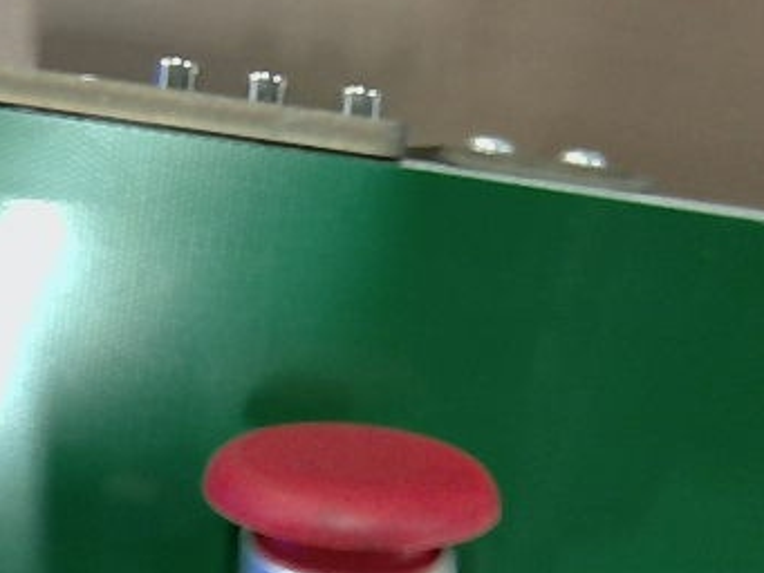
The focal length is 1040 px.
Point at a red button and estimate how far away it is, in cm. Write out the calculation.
Position in the image: (343, 500)
Opposite edges: (204, 492), (499, 508)
Span in the image = √((499 - 204)² + (508 - 492)²) = 295 px
Real span ≈ 4.1 cm
Distance from the camera = focal length · real span / span in the image = 1040 · 4.1 / 295 = 14.5 cm
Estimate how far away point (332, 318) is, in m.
0.16
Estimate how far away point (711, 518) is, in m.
0.17
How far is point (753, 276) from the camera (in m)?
0.16
